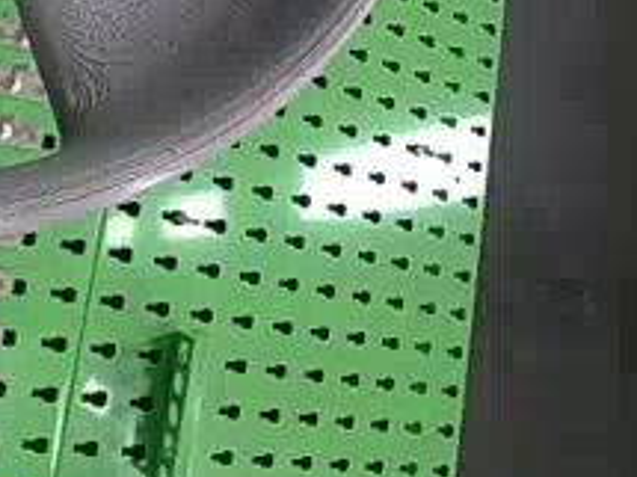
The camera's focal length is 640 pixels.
In this photo, of the point at 42,428 and the point at 525,7, the one closer to the camera is the point at 42,428.
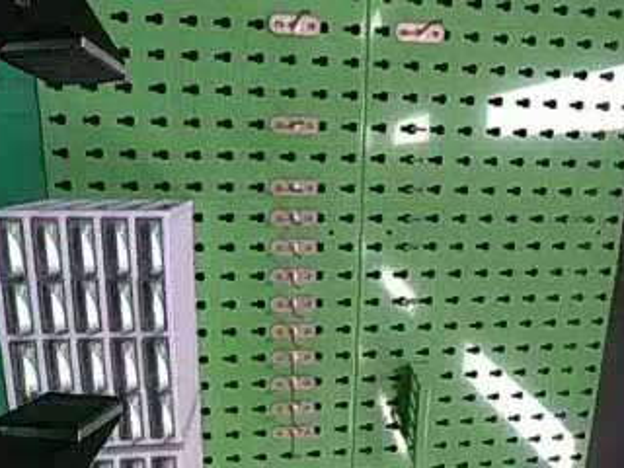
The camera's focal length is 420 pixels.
In this photo, of the point at 246,41 and the point at 98,207, the one closer to the camera is the point at 98,207.
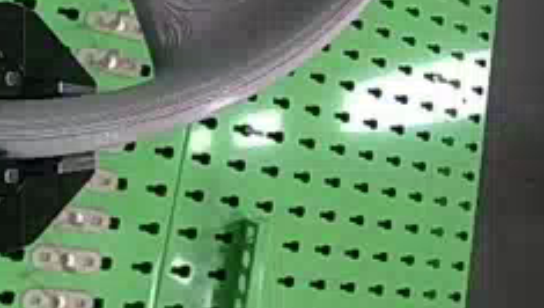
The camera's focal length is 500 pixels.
In this photo, of the point at 415,297 and the point at 241,52, the one closer to the camera is the point at 241,52.
